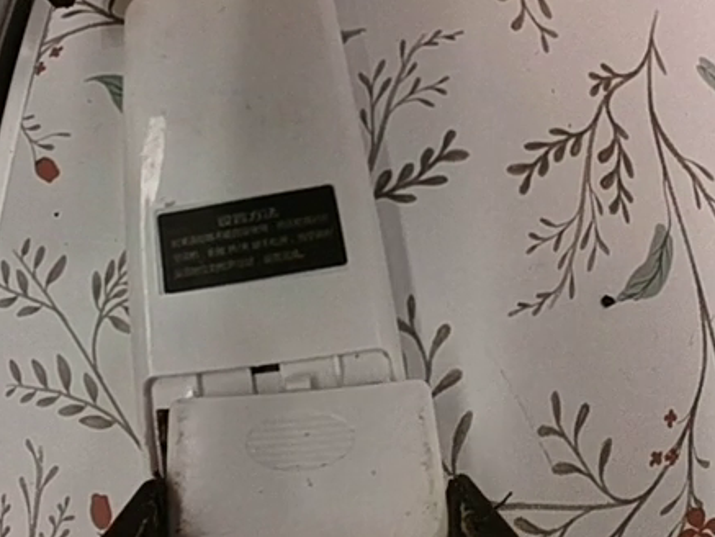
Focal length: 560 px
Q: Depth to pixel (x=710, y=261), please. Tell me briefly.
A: Around 5.2 in.
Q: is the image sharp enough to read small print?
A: No, it's fairly soft and the small print is blurred.
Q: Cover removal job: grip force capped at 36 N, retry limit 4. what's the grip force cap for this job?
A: The grip force is capped at 36 N.
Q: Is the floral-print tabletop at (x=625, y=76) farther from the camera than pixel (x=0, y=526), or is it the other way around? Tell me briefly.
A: Probably the floral-print tabletop at (x=625, y=76).
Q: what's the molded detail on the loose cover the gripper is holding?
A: an oval patch of fine ridges
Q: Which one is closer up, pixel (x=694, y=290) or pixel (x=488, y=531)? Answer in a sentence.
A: Pixel (x=488, y=531) sits closer.
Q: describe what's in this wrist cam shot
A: A gripper holds a white cover at the open compartment of a white remote-like device lying on a surface printed with leafy branches.
